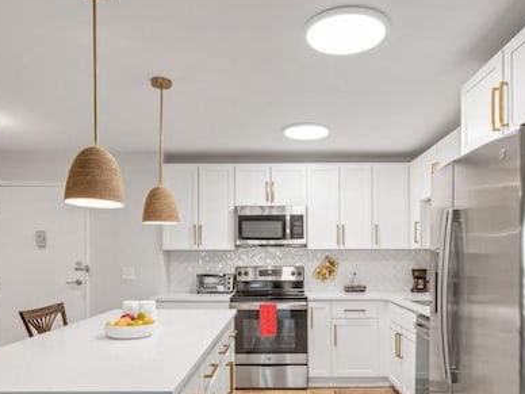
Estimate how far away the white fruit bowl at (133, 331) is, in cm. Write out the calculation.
Edge pixels: (104, 331), (153, 331)
Physical size ~ 23.6 cm
Apparent size = 153 - 104 = 49 px
Focal length ~ 430 px
Depth = focal length * physical size / apparent size = 430 * 23.6 / 49 = 207.1 cm
